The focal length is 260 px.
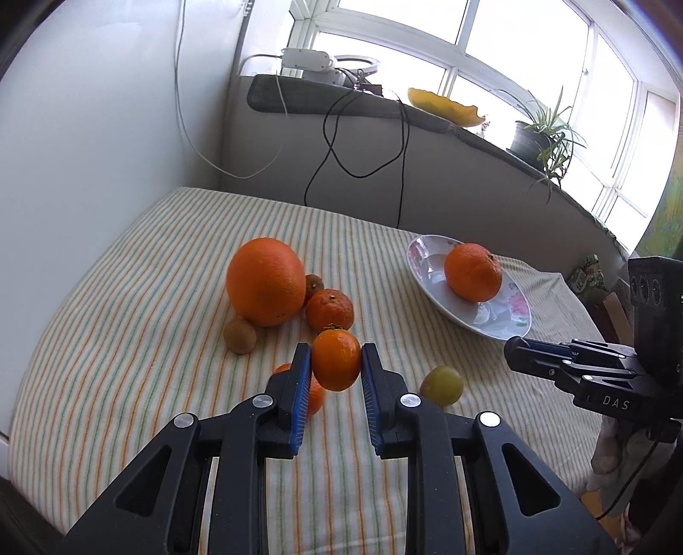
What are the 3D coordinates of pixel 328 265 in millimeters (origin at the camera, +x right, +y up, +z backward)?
(-8, 20, -284)

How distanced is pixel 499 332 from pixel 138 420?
13.00 inches

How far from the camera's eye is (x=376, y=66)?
0.652 m

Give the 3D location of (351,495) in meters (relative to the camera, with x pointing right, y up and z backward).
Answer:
(0.009, -0.126, -0.119)

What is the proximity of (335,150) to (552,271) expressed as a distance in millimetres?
819

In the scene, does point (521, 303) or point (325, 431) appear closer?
point (325, 431)

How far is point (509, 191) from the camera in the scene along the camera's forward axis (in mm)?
532

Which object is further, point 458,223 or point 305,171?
point 458,223

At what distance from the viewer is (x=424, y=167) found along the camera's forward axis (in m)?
0.513

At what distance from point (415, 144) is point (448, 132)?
0.081 meters

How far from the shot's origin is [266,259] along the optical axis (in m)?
0.185

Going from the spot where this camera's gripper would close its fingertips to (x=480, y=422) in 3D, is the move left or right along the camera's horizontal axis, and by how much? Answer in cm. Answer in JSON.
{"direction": "right", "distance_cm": 4.4}

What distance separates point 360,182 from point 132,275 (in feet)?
1.549

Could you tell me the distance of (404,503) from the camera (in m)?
0.118

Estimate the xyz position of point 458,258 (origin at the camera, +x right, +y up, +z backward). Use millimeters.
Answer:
(137, 28, -272)

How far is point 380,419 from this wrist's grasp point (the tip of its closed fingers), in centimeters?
6.0

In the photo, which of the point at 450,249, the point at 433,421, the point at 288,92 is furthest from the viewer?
the point at 288,92

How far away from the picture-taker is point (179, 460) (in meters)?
0.048

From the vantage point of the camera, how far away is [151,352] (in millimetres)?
157

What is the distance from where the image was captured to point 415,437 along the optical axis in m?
0.064

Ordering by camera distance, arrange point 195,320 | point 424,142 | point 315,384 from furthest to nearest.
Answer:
1. point 424,142
2. point 195,320
3. point 315,384

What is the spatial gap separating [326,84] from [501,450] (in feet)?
1.866

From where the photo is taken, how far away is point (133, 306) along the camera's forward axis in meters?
0.176

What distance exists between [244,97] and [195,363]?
1.673 feet

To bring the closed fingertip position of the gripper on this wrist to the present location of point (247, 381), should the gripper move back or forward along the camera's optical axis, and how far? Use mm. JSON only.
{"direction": "forward", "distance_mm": 36}

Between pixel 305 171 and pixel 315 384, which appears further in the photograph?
pixel 305 171

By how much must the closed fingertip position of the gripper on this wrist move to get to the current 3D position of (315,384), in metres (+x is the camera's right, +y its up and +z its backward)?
(-0.013, -0.025, -0.018)
